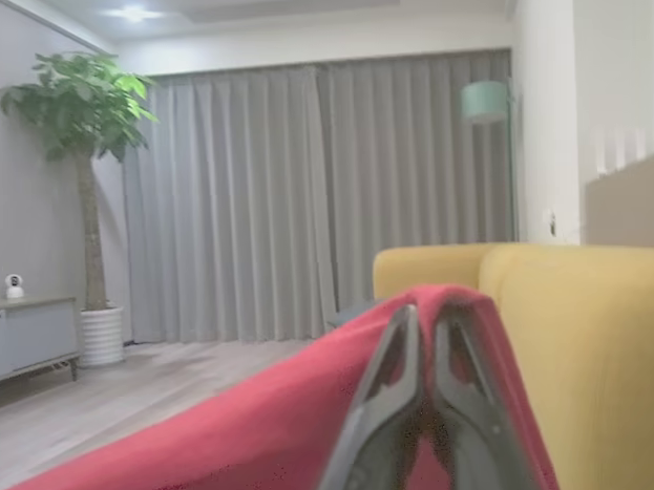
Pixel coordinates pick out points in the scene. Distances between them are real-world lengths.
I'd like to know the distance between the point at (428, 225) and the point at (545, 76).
about 162cm
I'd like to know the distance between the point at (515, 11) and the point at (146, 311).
about 348cm
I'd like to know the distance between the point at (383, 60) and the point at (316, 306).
about 190cm
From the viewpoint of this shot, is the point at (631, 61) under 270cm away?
yes
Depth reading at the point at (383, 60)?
about 389cm
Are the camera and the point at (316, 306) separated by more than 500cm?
no
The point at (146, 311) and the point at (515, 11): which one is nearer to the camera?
the point at (515, 11)
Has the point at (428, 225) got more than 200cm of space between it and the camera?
yes
